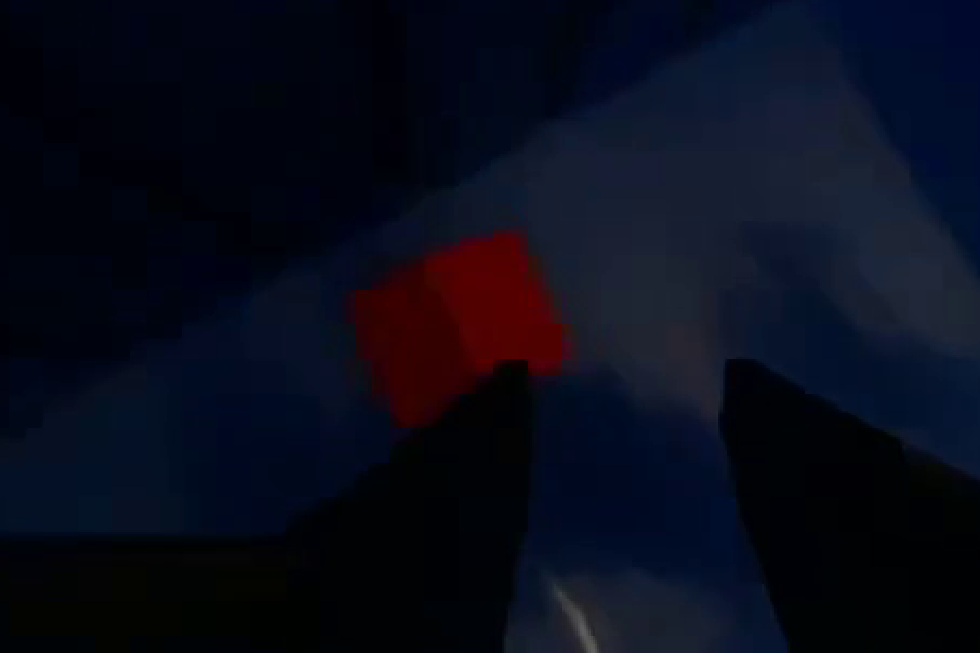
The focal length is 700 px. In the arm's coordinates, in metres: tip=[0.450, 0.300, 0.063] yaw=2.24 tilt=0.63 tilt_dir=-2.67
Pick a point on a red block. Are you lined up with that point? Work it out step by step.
Red block: at (455, 316)
Going straight down, the gripper lands at: (584, 411)
Error right in the picture ≈ -0.029 m
Error up in the picture ≈ 0.014 m
Picture right, in the arm's axes = (cos(yaw), sin(yaw)) = (cos(2.24), sin(2.24)) = (-0.620, 0.784)
Picture up, in the arm's axes = (-sin(yaw), cos(yaw)) = (-0.784, -0.620)
Move = error right × picture right + error up × picture up = -0.029 × (-0.620, 0.784) + 0.014 × (-0.784, -0.620) = (0.007, -0.031) m
New position = tip + move = (0.450, 0.300) + (0.007, -0.031) = (0.457, 0.269) m
Distance to move = √(0.007² + (-0.031)²) = 0.032 m
Lined up (within 0.02 m)? 0.032 ≥ 0.02, so no
